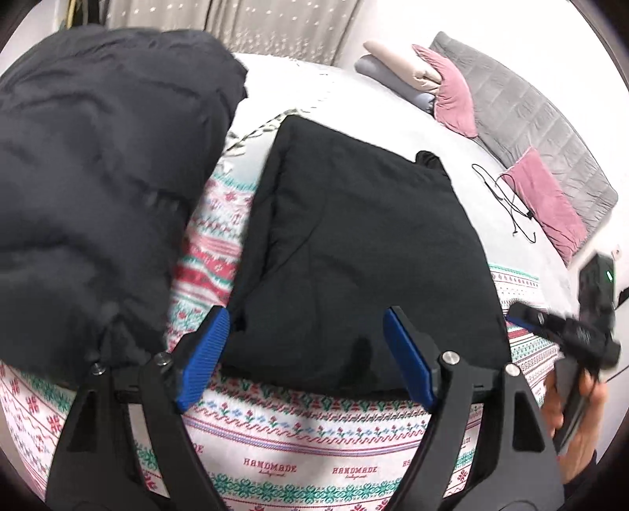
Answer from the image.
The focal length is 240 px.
Question: Estimate how far from the lens the point at (x=493, y=157) is. Roughly is fine. Don't use digits.
Answer: one hundred thirteen centimetres

Question: Depth estimate for the point at (x=447, y=344), please. Roughly is fine. Don't use digits.
Answer: sixteen centimetres

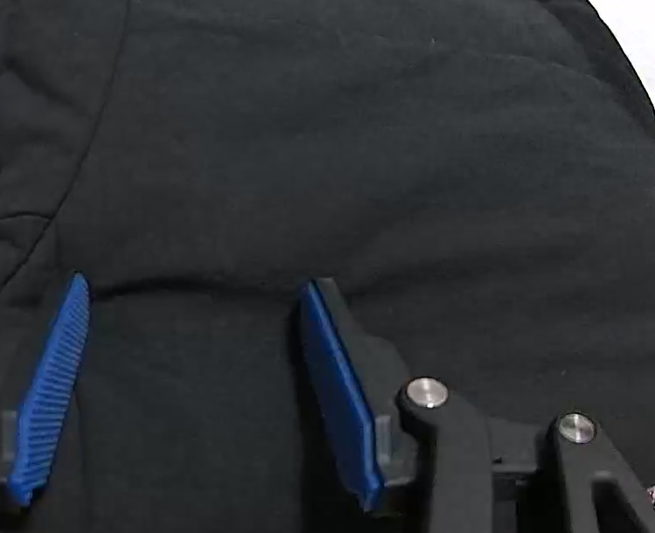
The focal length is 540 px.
Question: Estimate how far from the lens the point at (x=351, y=177) is. Roughly is fine. Don't use digits.
Answer: fifteen centimetres

Question: Depth estimate for the point at (x=418, y=190), please. Roughly is fine. Don't use digits.
Answer: fifteen centimetres

